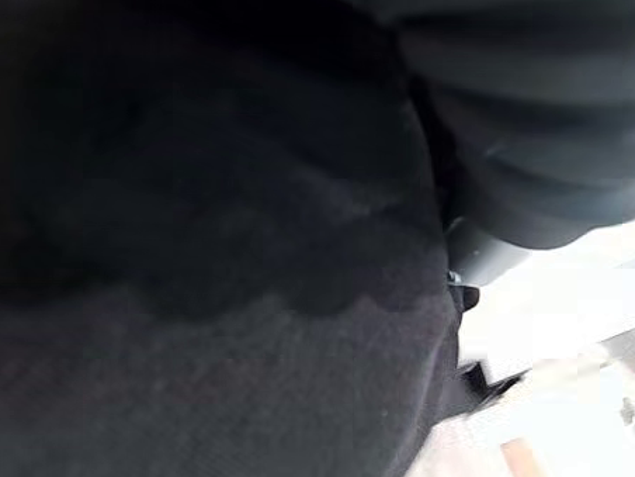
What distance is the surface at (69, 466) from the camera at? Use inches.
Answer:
about 3.3 inches
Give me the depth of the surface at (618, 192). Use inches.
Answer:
about 3.3 inches
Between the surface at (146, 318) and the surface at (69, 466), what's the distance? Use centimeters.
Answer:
about 3.3 centimeters
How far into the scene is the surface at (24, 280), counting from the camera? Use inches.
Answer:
about 3.8 inches
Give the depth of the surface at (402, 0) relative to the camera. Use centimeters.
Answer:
about 7.2 centimeters
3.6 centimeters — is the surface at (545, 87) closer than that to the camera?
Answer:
nope
